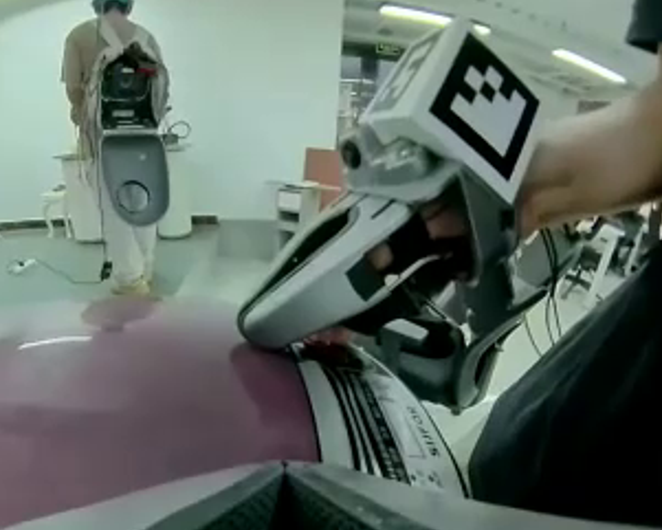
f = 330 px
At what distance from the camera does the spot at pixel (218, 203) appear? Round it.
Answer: 295 cm.
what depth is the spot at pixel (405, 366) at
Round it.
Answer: 105 cm.
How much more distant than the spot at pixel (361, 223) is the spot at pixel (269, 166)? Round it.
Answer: 275 cm.
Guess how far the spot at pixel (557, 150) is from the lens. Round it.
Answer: 17 cm.
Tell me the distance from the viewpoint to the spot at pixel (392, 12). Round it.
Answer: 300 cm.
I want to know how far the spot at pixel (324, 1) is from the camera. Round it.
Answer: 250 cm.
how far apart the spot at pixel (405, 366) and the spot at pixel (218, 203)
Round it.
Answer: 246 cm.
